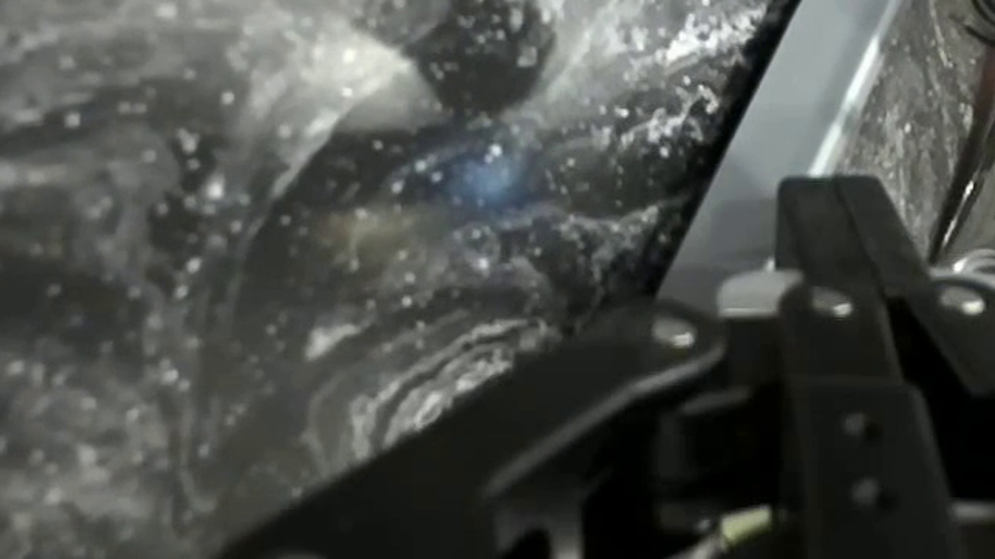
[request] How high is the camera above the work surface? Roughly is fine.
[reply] 5 inches
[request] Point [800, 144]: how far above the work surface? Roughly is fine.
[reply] 1 inch
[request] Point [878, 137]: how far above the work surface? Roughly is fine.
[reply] 1 inch
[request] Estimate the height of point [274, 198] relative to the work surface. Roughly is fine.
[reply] 0 inches
